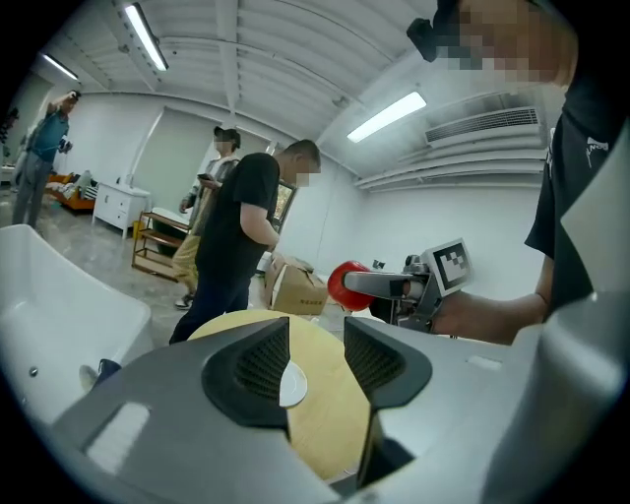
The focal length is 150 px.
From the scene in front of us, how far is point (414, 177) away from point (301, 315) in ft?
8.816

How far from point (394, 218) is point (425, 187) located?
0.760 meters

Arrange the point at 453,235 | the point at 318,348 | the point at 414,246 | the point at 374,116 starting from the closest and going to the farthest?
1. the point at 318,348
2. the point at 374,116
3. the point at 453,235
4. the point at 414,246

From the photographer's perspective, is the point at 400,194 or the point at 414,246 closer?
the point at 414,246

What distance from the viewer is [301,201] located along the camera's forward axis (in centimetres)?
291.3

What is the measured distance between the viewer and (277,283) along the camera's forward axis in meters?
1.731

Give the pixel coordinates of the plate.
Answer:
(292, 387)

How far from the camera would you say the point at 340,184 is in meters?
3.130

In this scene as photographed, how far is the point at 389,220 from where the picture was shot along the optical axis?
8.390 ft

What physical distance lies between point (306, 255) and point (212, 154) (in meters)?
2.692

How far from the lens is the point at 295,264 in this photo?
1.922 m

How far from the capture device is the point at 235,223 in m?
0.535

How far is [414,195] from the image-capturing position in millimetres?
2216

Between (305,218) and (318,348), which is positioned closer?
(318,348)

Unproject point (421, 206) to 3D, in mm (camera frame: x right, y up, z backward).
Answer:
(1682, 670, -2044)

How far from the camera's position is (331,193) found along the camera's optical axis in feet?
10.144

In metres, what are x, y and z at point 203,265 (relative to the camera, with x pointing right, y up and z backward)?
(-0.495, -0.076, -0.555)

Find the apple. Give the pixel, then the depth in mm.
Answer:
(337, 281), 214 mm

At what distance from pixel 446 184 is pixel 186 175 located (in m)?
4.345
